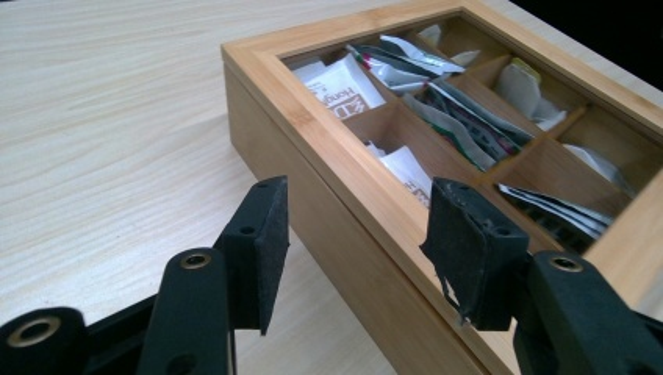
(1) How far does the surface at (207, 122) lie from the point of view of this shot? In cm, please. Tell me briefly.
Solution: It's 27.7 centimetres away.
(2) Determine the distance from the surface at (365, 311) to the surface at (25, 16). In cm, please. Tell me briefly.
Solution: roughly 40.8 centimetres
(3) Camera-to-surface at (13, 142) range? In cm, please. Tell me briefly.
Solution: About 23.7 centimetres from the camera.
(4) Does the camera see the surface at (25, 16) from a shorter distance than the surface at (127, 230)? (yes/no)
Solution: No
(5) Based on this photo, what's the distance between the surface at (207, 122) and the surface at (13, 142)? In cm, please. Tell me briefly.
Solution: ~13.1 centimetres
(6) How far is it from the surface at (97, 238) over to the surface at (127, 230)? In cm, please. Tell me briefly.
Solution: About 1.7 centimetres.
